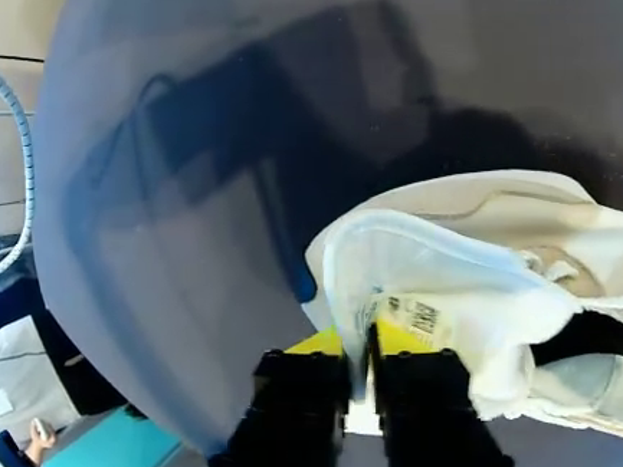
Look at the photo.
From the lens, pixel (514, 35) is about 11.1 cm away.
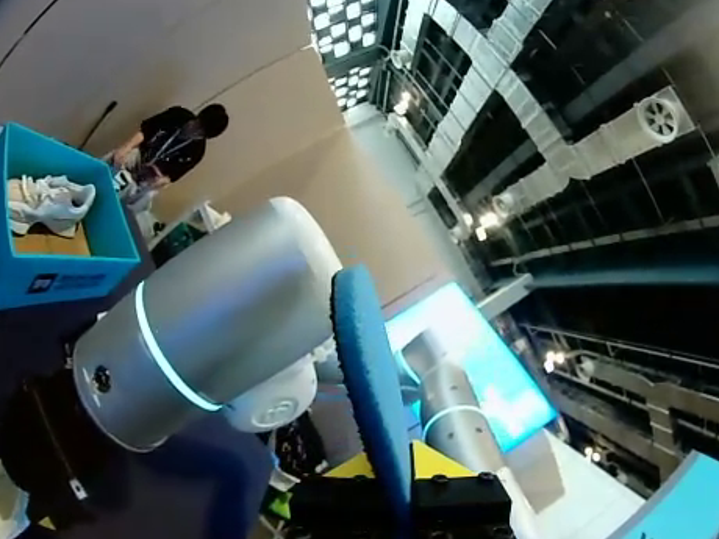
From the lens, pixel (647, 161) is about 277.3 cm away.
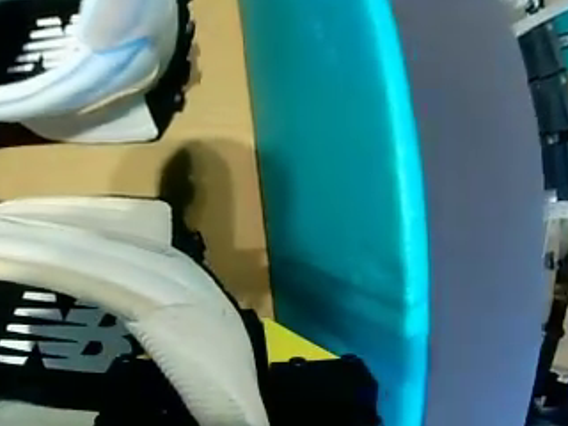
From the lens, pixel (32, 112) is about 11.6 cm away.
